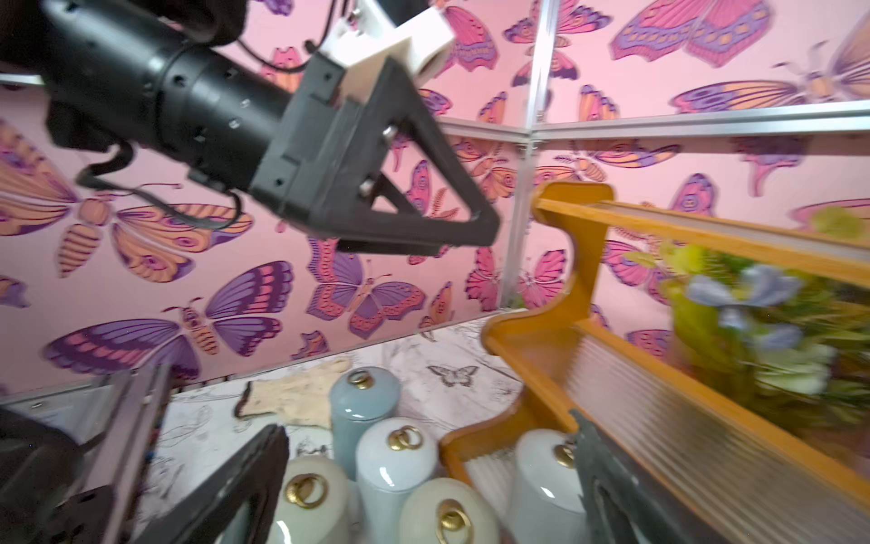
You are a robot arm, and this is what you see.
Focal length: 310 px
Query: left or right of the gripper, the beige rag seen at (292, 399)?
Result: left
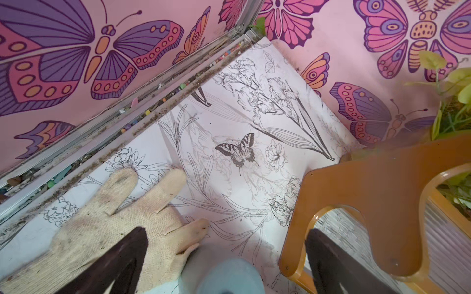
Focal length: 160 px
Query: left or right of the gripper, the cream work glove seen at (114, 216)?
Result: left
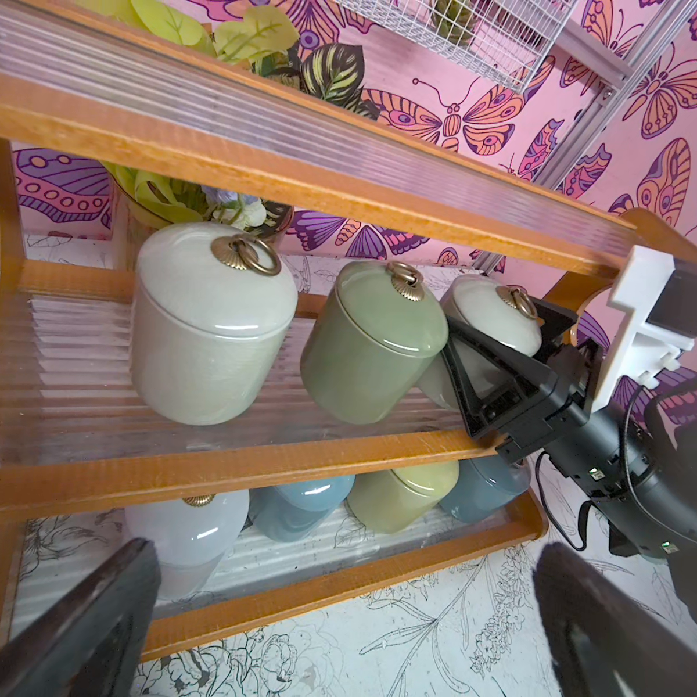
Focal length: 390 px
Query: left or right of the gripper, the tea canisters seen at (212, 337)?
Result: left
